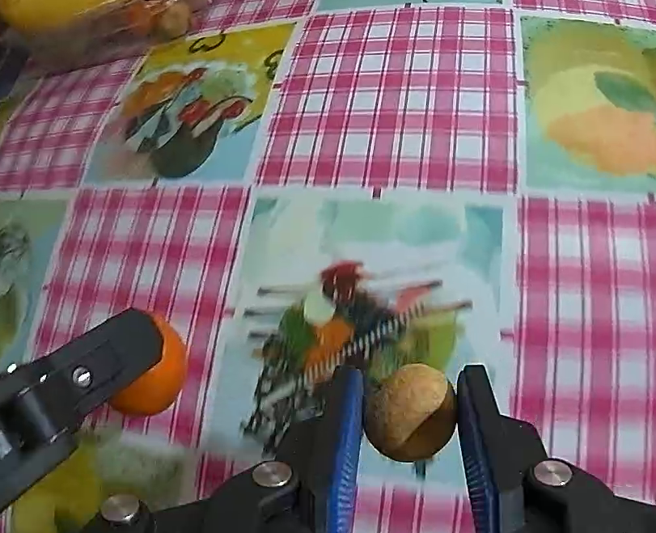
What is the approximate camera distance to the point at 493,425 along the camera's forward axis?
9.1 cm

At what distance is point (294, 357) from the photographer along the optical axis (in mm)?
208

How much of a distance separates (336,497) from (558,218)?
167 millimetres

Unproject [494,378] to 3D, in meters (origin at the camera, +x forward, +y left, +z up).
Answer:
(0.181, -0.064, -0.044)

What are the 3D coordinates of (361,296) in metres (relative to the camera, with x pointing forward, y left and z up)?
(0.210, -0.014, -0.013)

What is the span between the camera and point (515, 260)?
19.6 cm

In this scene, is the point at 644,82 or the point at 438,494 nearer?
the point at 438,494

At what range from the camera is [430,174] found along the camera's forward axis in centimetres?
22.2

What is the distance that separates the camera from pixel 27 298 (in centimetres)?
26.7

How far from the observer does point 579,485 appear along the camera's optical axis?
7.0 centimetres

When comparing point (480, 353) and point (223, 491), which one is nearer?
point (223, 491)

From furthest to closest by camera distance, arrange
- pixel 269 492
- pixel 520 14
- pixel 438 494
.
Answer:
pixel 520 14
pixel 438 494
pixel 269 492

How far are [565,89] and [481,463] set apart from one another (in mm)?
206

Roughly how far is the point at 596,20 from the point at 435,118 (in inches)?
4.88

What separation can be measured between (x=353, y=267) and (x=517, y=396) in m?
0.088

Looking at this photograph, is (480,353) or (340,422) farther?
(480,353)

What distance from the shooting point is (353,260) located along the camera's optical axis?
0.711 feet

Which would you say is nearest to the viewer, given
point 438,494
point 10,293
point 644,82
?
point 438,494

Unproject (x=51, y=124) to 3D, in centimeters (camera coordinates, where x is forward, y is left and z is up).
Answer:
(32.1, 21.2, 10.3)

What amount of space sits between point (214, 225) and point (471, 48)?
16.5 centimetres

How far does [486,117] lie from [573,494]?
0.194m

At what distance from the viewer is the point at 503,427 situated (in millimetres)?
91

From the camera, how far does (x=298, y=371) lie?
0.206 metres
